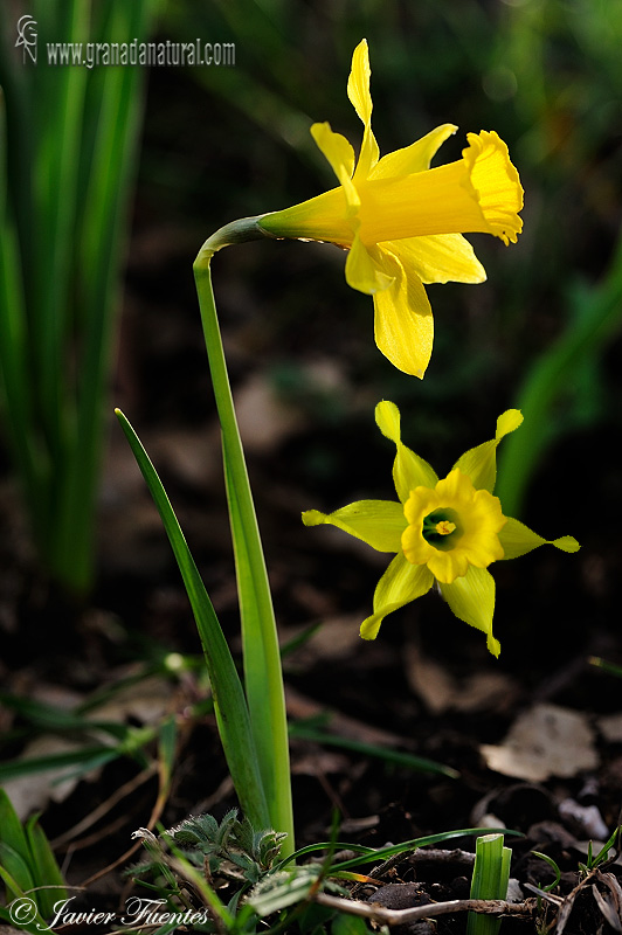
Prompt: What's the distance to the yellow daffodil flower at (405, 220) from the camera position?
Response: 0.213 m

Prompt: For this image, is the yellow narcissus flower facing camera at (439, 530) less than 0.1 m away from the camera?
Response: no

